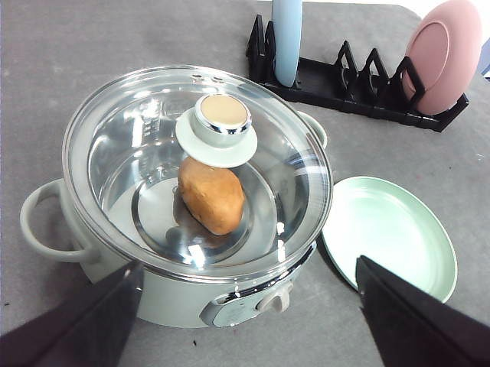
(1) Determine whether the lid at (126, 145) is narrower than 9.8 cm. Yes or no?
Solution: No
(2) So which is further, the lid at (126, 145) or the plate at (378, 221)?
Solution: plate
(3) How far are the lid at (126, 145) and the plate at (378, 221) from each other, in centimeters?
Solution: 37.1
